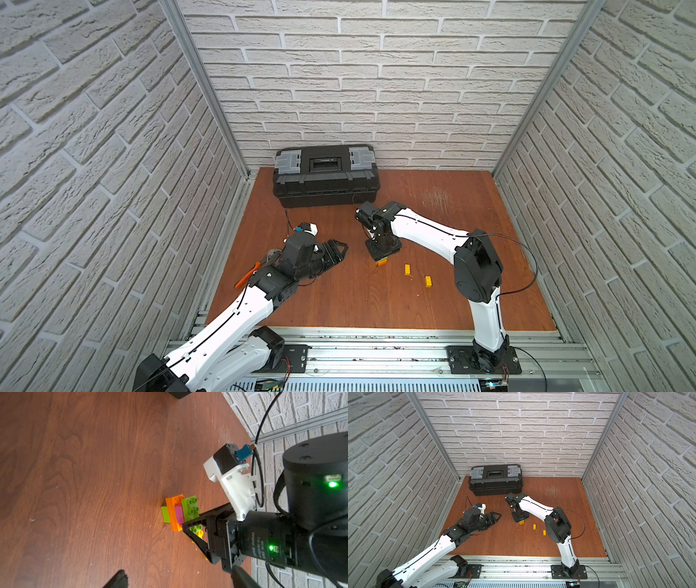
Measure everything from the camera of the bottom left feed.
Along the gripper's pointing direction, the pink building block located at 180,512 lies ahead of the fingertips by 16.2 centimetres.
